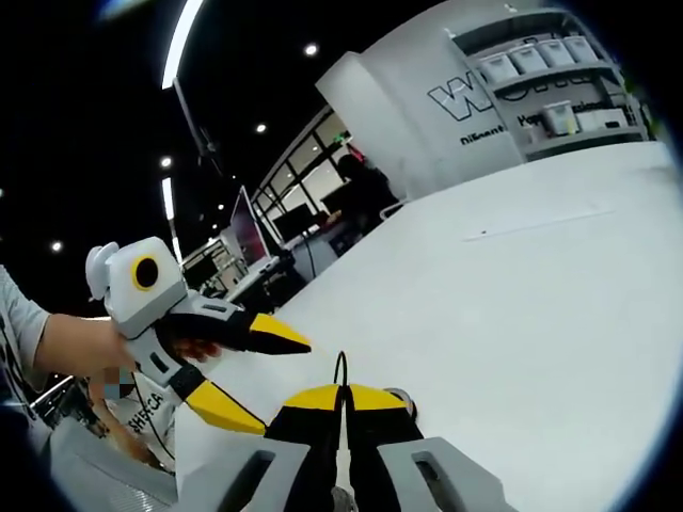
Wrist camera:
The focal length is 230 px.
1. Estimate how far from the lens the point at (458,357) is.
16 cm
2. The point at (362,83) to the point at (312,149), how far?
195 cm
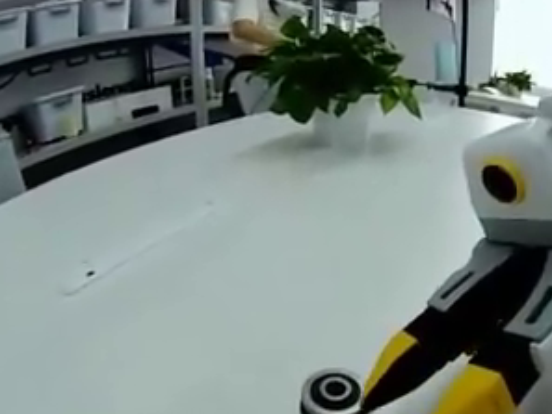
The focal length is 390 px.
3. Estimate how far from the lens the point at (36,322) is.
35 cm
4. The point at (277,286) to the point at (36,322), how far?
26 cm
